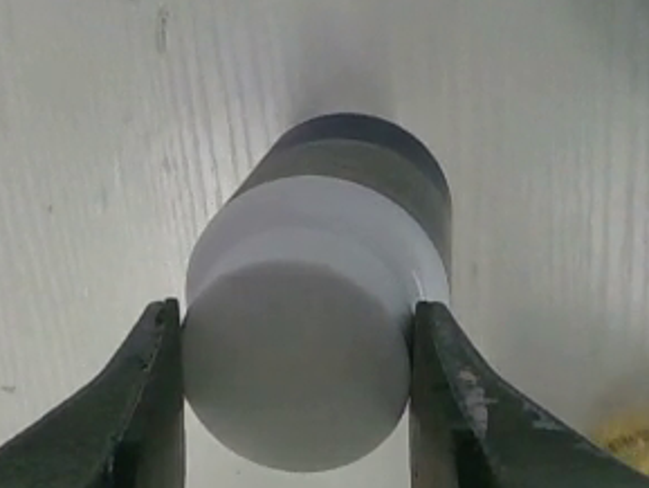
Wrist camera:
the surface at column 564, row 457 depth from viewpoint: 8.3 cm
range to the surface at column 117, row 250: 25.9 cm
estimated depth of the surface at column 394, row 210: 15.1 cm
sensor-to-surface at column 3, row 52 distance: 24.3 cm
larger camera distance the surface at column 445, row 226 or the surface at column 427, row 264: the surface at column 445, row 226
